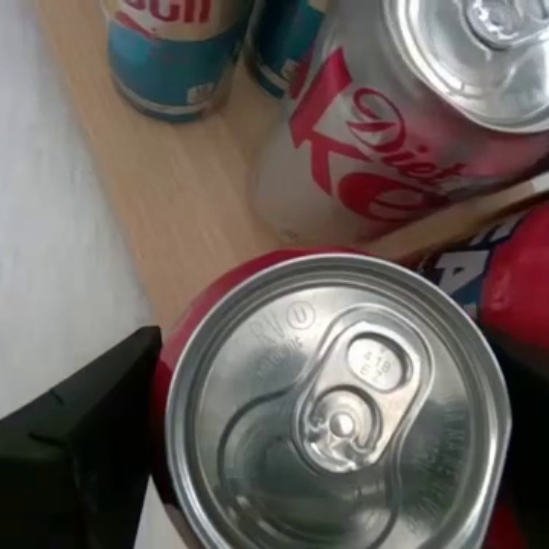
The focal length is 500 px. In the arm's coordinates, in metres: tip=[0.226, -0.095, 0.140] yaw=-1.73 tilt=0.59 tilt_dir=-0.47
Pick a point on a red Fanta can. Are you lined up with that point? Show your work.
Red Fanta can: at (333, 410)
Spot straight below the gripper: (310, 357)
Error right in the image ≈ -0.006 m, ignoring height (the point only appears right of the landing spot because of the viewpoint)
Error up in the image ≈ -0.009 m
Image right, in the arm's axes = (cos(yaw), sin(yaw)) = (cos(-1.73), sin(-1.73)) = (-0.159, -0.987)
Image up, in the arm's axes = (-sin(yaw), cos(yaw)) = (0.987, -0.159)
Move = error right · image right + error up · image up = -0.006 · (-0.159, -0.987) + (-0.009) · (0.987, -0.159) = (-0.008, 0.007) m
Target = tip + move = (0.226, -0.095) + (-0.008, 0.007) = (0.218, -0.088) m
Length of the move = √((-0.008)² + 0.007²) = 0.011 m
Lined up (within 0.02 m)? 0.011 < 0.02, so yes
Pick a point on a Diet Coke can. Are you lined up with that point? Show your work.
Diet Coke can: at (436, 92)
Spot straight below the gripper: (310, 357)
Error right in the image ≈ 0.020 m
Error up in the image ≈ 0.053 m
Image right, in the arm's axes = (cos(yaw), sin(yaw)) = (cos(-1.73), sin(-1.73)) = (-0.159, -0.987)
Image up, in the arm's axes = (-sin(yaw), cos(yaw)) = (0.987, -0.159)
Move = error right · image right + error up · image up = 0.020 · (-0.159, -0.987) + 0.053 · (0.987, -0.159) = (0.049, -0.028) m
Target = tip + move = (0.226, -0.095) + (0.049, -0.028) = (0.275, -0.123) m
Length of the move = √(0.049² + (-0.028)²) = 0.056 m
Lined up (within 0.02 m)? 0.056 ≥ 0.02, so no
